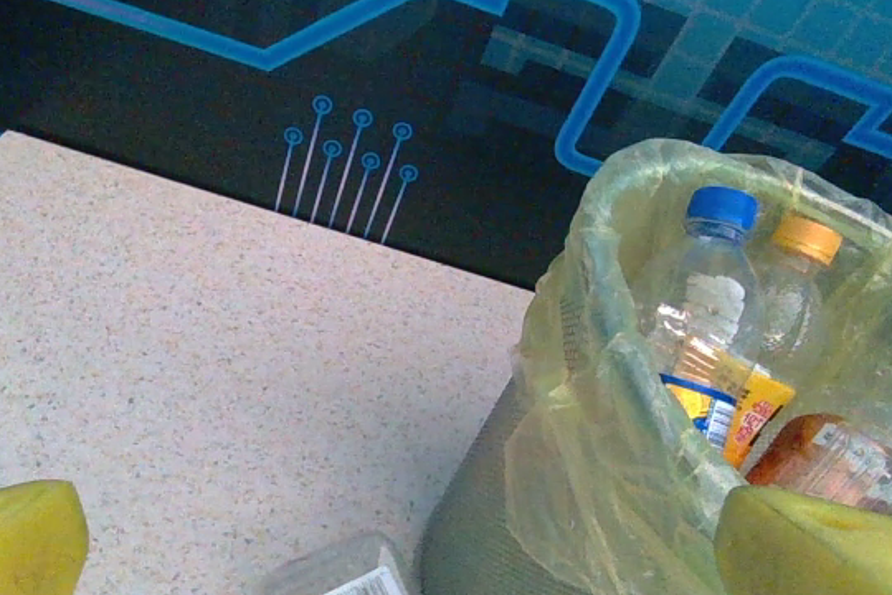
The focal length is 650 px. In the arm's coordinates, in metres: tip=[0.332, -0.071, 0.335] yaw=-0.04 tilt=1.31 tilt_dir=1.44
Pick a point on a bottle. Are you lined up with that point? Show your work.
Bottle: pixel (696, 291)
Where the gripper would land if lowered straight down: below the picture
Gap right in the picture ≈ 0.165 m
Gap up in the picture ≈ 0.171 m
Picture right, in the arm's axes = (cos(yaw), sin(yaw)) = (cos(-0.04), sin(-0.04)) = (0.999, -0.040)
Picture up, in the arm's axes = (-sin(yaw), cos(yaw)) = (0.040, 0.999)
Move = gap right × picture right + gap up × picture up = 0.165 × (0.999, -0.040) + 0.171 × (0.040, 0.999) = (0.172, 0.164) m
Goal = tip + move = (0.332, -0.071) + (0.172, 0.164) = (0.504, 0.093) m
Length of the move = √(0.172² + 0.164²) = 0.238 m
Lined up (within 0.02 m)? 0.238 ≥ 0.02, so no
